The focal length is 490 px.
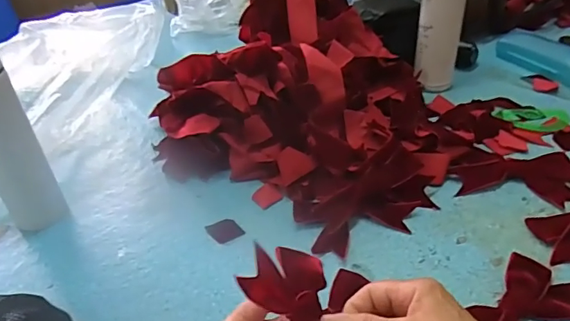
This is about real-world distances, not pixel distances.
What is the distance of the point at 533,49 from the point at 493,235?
16.65 inches

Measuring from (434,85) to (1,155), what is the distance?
23.48 inches

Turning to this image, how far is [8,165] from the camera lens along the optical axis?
531 millimetres

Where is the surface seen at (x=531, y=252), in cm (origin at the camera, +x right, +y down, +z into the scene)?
(24.7, 9.3, 49.7)

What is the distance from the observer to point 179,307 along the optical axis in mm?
468

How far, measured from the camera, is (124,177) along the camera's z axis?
646 mm

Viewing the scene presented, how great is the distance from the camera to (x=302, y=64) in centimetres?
61.4

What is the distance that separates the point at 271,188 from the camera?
1.974 feet

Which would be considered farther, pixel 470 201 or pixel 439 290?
pixel 470 201

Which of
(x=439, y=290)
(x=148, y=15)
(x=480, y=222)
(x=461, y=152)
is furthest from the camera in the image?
(x=148, y=15)

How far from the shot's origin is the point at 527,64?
802 mm

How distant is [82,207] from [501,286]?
484 mm

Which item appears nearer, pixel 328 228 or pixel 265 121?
pixel 328 228

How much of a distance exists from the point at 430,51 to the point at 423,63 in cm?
2.1

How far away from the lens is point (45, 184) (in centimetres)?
56.9

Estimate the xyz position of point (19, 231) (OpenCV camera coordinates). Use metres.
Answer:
(-0.323, 0.087, 0.576)

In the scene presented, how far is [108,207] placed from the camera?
0.599 meters

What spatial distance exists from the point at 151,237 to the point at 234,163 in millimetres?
140

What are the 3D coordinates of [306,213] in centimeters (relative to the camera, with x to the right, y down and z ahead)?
(2.3, 5.9, 54.5)

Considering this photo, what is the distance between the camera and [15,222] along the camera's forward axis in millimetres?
576

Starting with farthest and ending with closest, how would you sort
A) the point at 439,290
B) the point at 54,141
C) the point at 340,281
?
1. the point at 54,141
2. the point at 340,281
3. the point at 439,290

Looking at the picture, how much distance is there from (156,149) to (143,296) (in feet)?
0.861
